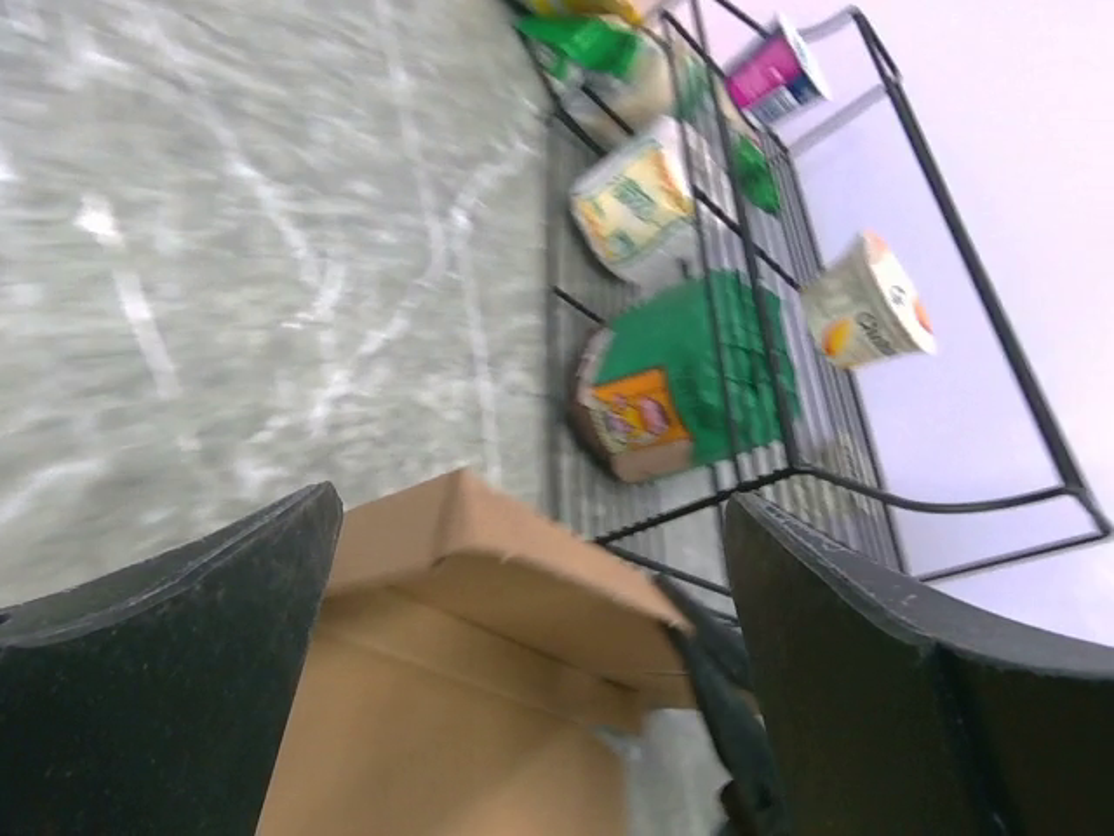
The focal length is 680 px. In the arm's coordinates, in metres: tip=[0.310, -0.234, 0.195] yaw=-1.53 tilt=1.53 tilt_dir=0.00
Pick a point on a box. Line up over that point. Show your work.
Box: at (484, 640)
Going straight down, the gripper lands at: (208, 668)
Offset right in the picture ≈ 0.129 m
Offset up in the picture ≈ 0.042 m
Picture right, in the arm's axes = (cos(yaw), sin(yaw)) = (cos(-1.53), sin(-1.53)) = (0.041, -0.999)
Picture up, in the arm's axes = (-sin(yaw), cos(yaw)) = (0.999, 0.041)
Move = offset right × picture right + offset up × picture up = 0.129 × (0.041, -0.999) + 0.042 × (0.999, 0.041) = (0.047, -0.127) m
Target = tip + move = (0.310, -0.234) + (0.047, -0.127) = (0.357, -0.361) m
Distance to move = √(0.047² + (-0.127)²) = 0.135 m
Already lined up (within 0.02 m)? 0.135 ≥ 0.02, so no
